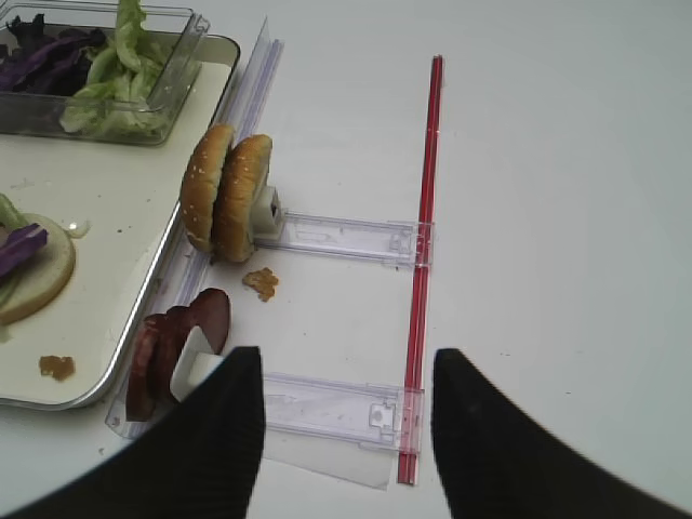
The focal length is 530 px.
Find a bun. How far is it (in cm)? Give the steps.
Position in the image: (202, 175)
Endpoints: (192, 243), (214, 124)
Size in pixels = sqrt((214 - 192)^2 + (243 - 124)^2) = 121 px
Physical size: about 7.8 cm
Depth = focal length * physical size / size in pixels = 530 * 7.8 / 121 = 34.2 cm
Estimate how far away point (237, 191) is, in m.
0.334
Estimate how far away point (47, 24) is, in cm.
51.3
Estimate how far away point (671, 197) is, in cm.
42.1
